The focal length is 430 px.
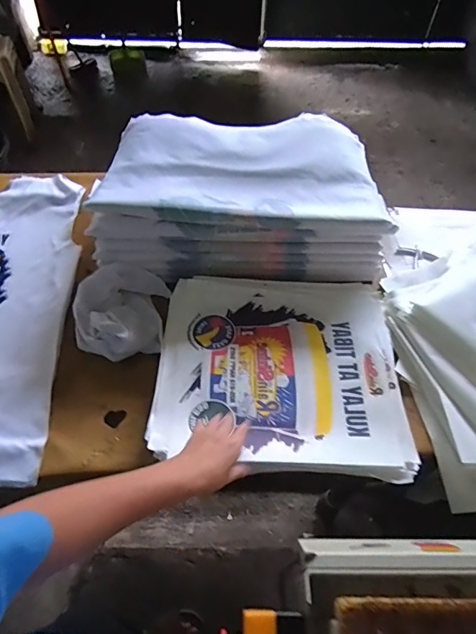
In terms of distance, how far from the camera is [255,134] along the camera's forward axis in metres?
0.91

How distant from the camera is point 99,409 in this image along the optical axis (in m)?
0.72

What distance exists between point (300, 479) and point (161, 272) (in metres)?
0.89

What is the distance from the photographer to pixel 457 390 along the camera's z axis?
732mm

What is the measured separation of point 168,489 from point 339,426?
1.051 feet

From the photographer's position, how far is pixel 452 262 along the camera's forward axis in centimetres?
90.5

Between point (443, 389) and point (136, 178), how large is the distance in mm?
687

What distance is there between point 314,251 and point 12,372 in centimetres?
59.0

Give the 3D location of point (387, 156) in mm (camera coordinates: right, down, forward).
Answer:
(852, -914, 2439)

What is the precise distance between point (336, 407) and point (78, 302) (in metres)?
0.51

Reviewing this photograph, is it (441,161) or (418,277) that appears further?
(441,161)

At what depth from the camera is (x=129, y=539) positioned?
1.25 metres

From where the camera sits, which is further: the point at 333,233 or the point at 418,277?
the point at 418,277

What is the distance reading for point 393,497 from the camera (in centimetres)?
117.2

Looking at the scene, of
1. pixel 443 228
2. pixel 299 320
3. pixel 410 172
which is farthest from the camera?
pixel 410 172

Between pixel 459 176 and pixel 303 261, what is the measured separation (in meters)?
2.01

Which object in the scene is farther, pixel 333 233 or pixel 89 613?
pixel 89 613

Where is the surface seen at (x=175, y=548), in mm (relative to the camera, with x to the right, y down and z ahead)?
(-177, 650, 1206)

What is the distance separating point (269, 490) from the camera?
1.38 m

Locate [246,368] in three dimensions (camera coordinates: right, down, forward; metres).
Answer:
(0.015, 0.088, 0.730)

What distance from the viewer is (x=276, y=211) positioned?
782 millimetres

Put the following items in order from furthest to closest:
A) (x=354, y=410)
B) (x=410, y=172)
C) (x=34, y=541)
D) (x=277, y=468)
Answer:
1. (x=410, y=172)
2. (x=354, y=410)
3. (x=277, y=468)
4. (x=34, y=541)

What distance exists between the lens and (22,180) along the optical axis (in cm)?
101.5
